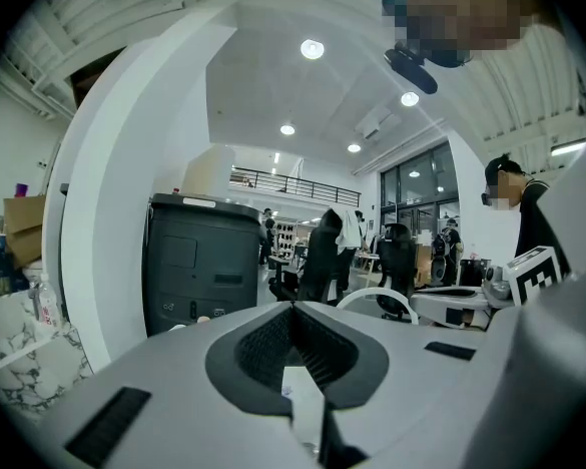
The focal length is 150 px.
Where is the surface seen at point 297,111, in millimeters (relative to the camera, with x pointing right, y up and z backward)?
(115, 4200, -4262)

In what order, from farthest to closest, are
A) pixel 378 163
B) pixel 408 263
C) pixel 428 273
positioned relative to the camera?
pixel 378 163 → pixel 428 273 → pixel 408 263

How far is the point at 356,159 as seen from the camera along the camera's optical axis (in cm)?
628.5

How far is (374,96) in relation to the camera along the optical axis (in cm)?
322.1

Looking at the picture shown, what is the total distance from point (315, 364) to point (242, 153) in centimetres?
699.7

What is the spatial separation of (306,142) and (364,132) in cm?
239.0

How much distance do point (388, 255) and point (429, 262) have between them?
412.2 centimetres

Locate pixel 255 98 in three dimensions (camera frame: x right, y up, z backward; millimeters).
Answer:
(-1238, 4382, -3778)

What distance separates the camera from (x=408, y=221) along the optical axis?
4683mm

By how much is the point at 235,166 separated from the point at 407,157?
22.528ft

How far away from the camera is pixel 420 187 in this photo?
14.042ft

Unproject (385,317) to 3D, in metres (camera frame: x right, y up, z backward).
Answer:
(1.115, -1.028, -1.559)

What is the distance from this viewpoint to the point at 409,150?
4210 millimetres

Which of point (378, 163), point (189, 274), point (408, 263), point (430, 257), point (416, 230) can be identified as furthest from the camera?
point (378, 163)

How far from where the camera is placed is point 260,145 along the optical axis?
5.84m

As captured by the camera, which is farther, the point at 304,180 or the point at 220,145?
the point at 304,180

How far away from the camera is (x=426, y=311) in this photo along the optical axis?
141mm

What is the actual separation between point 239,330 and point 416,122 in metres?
6.66

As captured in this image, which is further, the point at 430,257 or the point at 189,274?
the point at 430,257

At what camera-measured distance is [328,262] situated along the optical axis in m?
1.03

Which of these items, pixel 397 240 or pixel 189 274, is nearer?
pixel 189 274

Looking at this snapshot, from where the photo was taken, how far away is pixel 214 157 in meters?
1.49

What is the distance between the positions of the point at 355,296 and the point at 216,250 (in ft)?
1.76
